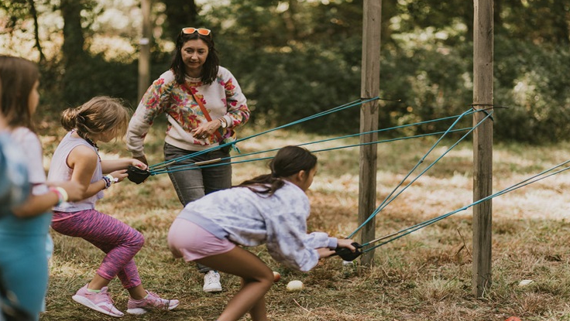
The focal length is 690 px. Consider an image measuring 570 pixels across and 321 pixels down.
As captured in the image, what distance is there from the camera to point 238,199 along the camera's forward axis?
301 cm

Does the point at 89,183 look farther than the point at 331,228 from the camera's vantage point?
No

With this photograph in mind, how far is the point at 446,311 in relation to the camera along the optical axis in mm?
3923

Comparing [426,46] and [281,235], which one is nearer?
[281,235]

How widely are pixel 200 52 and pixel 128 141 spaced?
0.74 meters

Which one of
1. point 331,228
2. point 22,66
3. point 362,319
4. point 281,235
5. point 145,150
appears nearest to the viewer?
point 22,66

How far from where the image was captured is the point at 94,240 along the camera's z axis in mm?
3725

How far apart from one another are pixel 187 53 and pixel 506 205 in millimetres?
4020

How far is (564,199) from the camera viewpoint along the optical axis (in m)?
7.08

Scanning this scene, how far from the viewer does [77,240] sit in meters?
5.54

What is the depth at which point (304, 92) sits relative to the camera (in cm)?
1288

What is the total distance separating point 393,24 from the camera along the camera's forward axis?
16659 mm

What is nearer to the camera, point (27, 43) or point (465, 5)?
point (27, 43)

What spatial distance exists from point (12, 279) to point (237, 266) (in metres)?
1.01

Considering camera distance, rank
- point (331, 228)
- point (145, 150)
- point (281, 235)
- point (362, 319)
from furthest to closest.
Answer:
1. point (145, 150)
2. point (331, 228)
3. point (362, 319)
4. point (281, 235)

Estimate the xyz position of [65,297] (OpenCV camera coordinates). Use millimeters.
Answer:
(-1350, 843, 4268)

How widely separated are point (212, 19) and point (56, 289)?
10.1 m

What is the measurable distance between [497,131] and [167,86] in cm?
875

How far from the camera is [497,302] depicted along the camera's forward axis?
4.06 meters

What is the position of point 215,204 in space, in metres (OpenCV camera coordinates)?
(-0.30, 0.19, 3.02)

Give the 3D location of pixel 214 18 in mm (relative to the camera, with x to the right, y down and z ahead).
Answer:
(-1405, -2825, 13767)

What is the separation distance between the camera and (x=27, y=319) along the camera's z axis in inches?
75.5

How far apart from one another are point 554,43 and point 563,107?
283 centimetres
